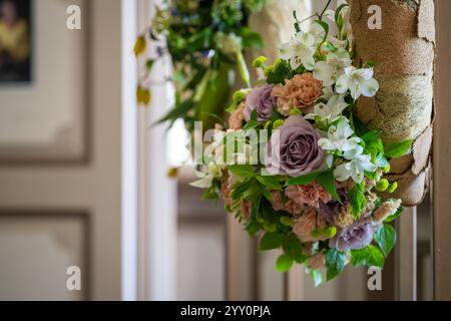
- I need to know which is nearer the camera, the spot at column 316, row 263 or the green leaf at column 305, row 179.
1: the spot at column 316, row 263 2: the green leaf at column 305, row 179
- 2
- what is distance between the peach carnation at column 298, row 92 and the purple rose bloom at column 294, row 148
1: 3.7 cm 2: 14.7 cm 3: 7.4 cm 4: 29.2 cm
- 3
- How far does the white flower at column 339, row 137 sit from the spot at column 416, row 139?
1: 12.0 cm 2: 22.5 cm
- 1
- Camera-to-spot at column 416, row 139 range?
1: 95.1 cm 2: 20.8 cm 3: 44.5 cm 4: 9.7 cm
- 1
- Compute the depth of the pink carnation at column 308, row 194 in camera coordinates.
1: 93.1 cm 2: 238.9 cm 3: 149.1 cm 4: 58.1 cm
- 1
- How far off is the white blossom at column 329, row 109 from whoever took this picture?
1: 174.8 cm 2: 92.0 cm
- 2
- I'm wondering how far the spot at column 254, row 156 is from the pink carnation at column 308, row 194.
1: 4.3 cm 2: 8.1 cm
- 2
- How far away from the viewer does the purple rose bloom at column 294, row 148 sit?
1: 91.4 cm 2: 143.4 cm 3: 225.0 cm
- 1
